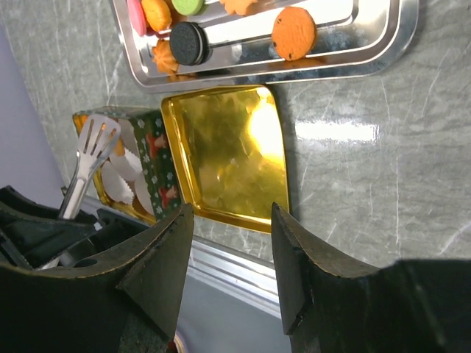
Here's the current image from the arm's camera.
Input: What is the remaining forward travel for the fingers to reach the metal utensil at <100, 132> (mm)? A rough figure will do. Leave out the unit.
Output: 189
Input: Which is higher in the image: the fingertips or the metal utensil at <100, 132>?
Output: the metal utensil at <100, 132>
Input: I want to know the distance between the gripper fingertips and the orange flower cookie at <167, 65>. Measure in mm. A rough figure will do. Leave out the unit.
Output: 270
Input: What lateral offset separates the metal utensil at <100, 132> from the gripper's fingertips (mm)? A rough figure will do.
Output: left by 173
